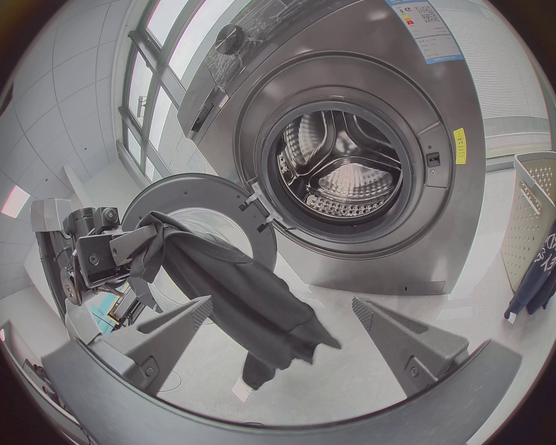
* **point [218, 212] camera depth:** 14.0 inches.
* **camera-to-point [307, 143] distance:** 21.0 inches.
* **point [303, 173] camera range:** 24.8 inches.
